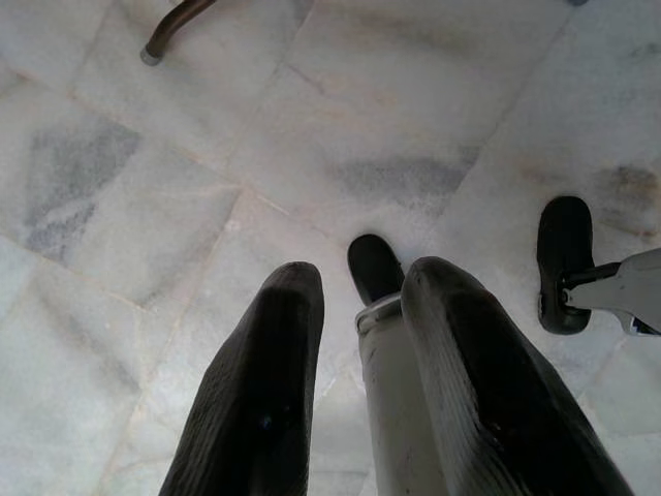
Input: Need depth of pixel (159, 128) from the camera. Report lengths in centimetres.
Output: 64.7 centimetres
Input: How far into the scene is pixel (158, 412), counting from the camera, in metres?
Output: 0.686 metres
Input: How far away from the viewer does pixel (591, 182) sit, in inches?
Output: 23.9 inches
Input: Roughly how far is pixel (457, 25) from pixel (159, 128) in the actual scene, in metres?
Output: 0.464 metres
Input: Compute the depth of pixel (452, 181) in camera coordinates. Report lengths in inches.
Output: 24.4 inches
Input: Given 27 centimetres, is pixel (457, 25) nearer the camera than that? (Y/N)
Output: N
